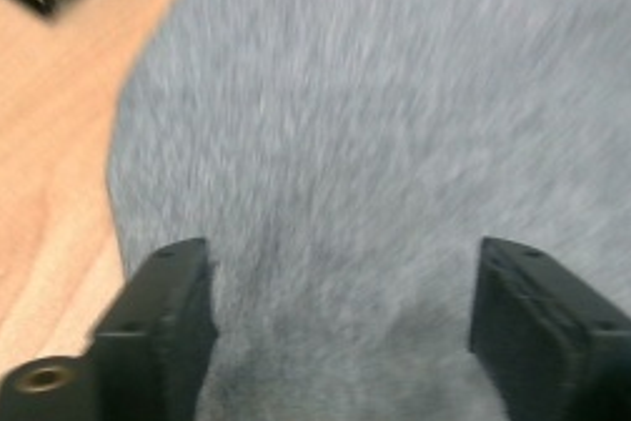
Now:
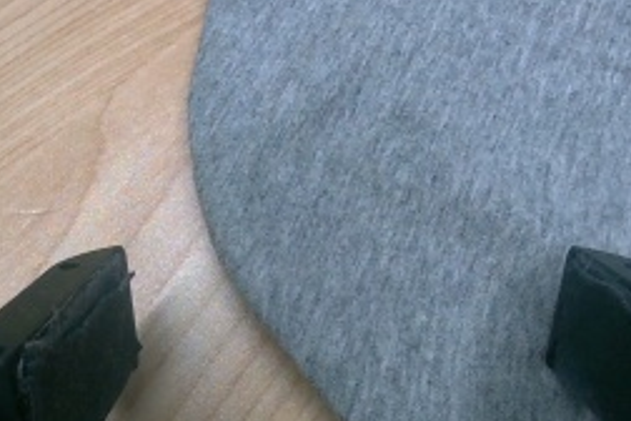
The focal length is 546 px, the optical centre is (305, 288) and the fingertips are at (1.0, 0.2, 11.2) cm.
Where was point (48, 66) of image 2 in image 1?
[1, 151]
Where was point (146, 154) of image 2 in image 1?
[84, 214]
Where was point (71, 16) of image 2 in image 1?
[17, 106]
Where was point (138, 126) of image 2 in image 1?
[77, 191]
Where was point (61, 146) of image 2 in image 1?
[14, 216]
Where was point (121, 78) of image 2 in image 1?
[62, 153]
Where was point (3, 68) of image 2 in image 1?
out of view
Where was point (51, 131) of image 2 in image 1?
[6, 204]
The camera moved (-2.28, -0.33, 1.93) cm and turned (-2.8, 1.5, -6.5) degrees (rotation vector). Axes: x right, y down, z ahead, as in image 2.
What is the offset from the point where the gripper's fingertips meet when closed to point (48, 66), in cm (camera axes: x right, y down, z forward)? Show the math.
In image 1: (1, 151)
Lens distortion: small
Without the rotation = (1, 151) rotated by (2.8, -1.5, 6.5) degrees = (-3, 84)
Disparity in x = -3 − 48 = -51 px
Pixels from centre = -3 − 305 = -308 px
Depth = (focal length × move right − pixels from centre × move ahead) / disparity = (546 × (-2.28) − (-308) × 1.93) / (-51) = (-1244.88 − (-594.44)) / (-51) = -650.44 / (-51) = 12.8 cm
Right of the camera = (x − centre x) × depth / focal length = (48 − 305) × 12.8 / 546 = -6.0 cm
Down from the camera = (y − centre y) × depth / focal length = (66 − 288) × 12.8 / 546 = -5.2 cm
From the fingertips = (right, down, depth) − fingertips = (-6.0, -5.2, 12.8) − (1.0, 0.2, 11.2) = (-7.0, -5.4, 1.6) cm
Would the fingertips close on that exact spot? no
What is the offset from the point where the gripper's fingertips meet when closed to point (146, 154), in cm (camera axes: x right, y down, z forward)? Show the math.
In image 1: (84, 214)
Lens distortion: small
Without the rotation = (84, 214) rotated by (2.8, -1.5, 6.5) degrees = (77, 160)
Disparity in x = 77 − 146 = -69 px
Pixels from centre = 77 − 305 = -228 px
Depth = (focal length × move right − pixels from centre × move ahead) / disparity = (546 × (-2.28) − (-228) × 1.93) / (-69) = (-1244.88 − (-440.04)) / (-69) = -804.84 / (-69) = 11.7 cm
Right of the camera = (x − centre x) × depth / focal length = (146 − 305) × 11.7 / 546 = -3.4 cm
Down from the camera = (y − centre y) × depth / focal length = (154 − 288) × 11.7 / 546 = -2.9 cm
From the fingertips = (right, down, depth) − fingertips = (-3.4, -2.9, 11.7) − (1.0, 0.2, 11.2) = (-4.4, -3.1, 0.5) cm
Would the fingertips close on that exact spot? no
